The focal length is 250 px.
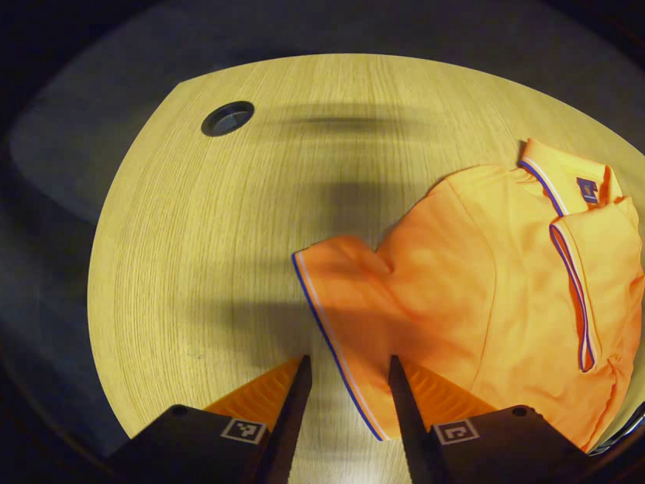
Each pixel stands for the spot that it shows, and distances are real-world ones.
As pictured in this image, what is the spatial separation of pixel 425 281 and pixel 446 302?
0.02 metres

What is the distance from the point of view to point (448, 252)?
144 mm

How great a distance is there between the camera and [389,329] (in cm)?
13.3

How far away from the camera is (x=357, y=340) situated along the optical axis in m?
0.13

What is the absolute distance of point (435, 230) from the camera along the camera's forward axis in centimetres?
14.9

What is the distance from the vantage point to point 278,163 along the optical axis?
0.19 meters

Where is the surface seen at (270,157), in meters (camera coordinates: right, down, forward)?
(-0.044, -0.078, 0.189)

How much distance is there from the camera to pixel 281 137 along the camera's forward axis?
0.20 meters

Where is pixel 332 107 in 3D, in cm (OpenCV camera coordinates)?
(0.6, -14.4, 20.1)

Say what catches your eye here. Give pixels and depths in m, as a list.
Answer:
- orange polo shirt [497, 285]: 0.132 m
- wooden table [194, 238]: 0.175 m

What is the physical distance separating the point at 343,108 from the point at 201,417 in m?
0.26

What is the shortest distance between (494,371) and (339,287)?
0.13 metres

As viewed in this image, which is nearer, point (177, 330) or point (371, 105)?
point (177, 330)

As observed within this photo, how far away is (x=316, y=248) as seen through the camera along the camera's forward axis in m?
0.15

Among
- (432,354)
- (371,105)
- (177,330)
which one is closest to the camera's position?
(432,354)

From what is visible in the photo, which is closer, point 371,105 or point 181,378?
point 181,378

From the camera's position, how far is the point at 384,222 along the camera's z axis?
0.16 meters

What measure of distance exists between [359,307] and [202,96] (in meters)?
0.33
